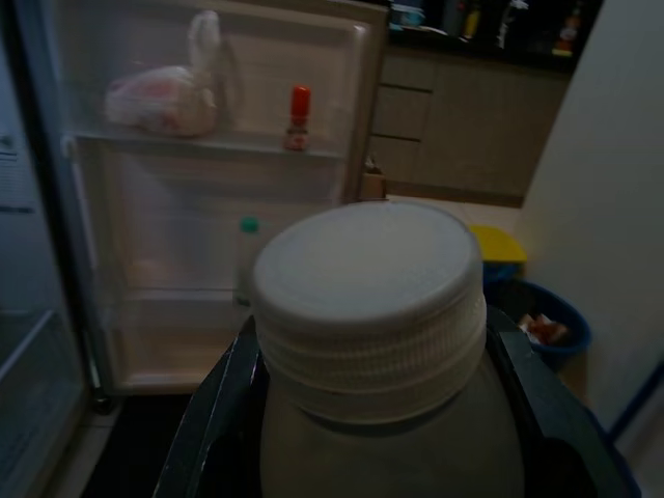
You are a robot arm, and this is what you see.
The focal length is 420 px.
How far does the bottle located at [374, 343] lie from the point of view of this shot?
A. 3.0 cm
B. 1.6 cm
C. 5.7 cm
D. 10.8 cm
C. 5.7 cm

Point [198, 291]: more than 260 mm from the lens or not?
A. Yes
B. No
A. Yes

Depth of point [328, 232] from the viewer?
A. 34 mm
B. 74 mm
B. 74 mm

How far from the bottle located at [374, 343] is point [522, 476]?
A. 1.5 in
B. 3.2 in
A. 1.5 in

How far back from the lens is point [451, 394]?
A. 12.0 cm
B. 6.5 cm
B. 6.5 cm

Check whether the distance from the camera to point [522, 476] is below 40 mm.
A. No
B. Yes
A. No

